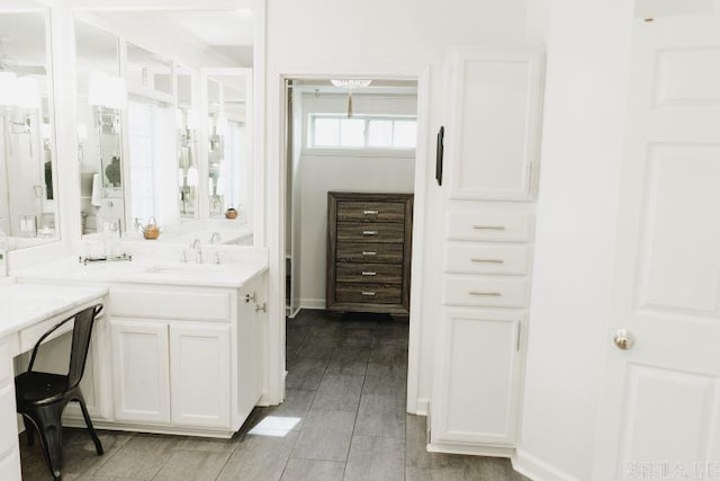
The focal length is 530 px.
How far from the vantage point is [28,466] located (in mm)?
2625

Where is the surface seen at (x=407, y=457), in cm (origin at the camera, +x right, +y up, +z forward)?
(25, -115, 279)

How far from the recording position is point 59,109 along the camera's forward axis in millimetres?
3201

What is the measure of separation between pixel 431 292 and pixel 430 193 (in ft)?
1.97

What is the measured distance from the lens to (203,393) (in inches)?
111

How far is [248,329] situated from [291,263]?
82.9 inches

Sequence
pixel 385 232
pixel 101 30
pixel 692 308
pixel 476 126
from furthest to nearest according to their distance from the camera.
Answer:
1. pixel 385 232
2. pixel 101 30
3. pixel 476 126
4. pixel 692 308

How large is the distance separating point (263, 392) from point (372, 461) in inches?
36.0

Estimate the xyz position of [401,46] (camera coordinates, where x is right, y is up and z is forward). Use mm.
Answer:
(239, 1125, 3072)

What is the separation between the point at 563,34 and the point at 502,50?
28 cm

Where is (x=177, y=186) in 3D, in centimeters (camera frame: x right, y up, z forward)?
(-118, 35, 342)

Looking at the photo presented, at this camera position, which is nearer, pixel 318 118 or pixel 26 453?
pixel 26 453

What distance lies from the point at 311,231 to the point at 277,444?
298cm

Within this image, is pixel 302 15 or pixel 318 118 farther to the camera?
pixel 318 118

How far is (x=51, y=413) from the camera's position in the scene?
95.2 inches

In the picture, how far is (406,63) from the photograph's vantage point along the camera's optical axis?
3080mm

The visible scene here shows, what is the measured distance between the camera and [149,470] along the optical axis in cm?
260

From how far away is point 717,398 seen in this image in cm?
180

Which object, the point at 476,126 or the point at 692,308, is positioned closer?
the point at 692,308

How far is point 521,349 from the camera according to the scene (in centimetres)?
273

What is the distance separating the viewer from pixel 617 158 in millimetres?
2197

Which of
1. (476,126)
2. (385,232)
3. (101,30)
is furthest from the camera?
(385,232)

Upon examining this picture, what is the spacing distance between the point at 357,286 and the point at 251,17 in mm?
2800
